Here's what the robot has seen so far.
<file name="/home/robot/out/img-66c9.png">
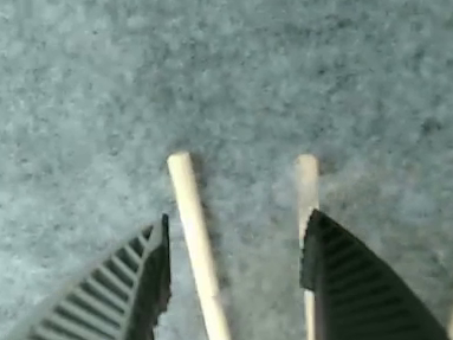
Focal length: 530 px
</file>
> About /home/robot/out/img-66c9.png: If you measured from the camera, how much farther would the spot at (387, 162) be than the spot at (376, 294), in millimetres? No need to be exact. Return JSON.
{"value_mm": 42}
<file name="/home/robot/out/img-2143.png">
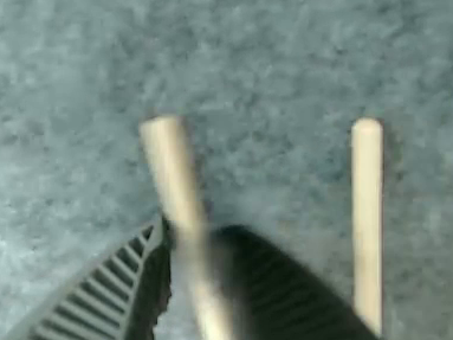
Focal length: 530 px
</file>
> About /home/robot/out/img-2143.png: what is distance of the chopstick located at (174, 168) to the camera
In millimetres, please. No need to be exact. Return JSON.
{"value_mm": 114}
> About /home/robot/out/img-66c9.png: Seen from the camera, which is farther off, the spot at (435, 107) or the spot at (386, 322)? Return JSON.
{"value": "spot at (435, 107)"}
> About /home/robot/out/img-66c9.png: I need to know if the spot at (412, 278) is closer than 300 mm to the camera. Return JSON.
{"value": true}
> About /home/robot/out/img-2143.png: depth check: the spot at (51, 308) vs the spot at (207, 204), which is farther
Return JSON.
{"value": "spot at (207, 204)"}
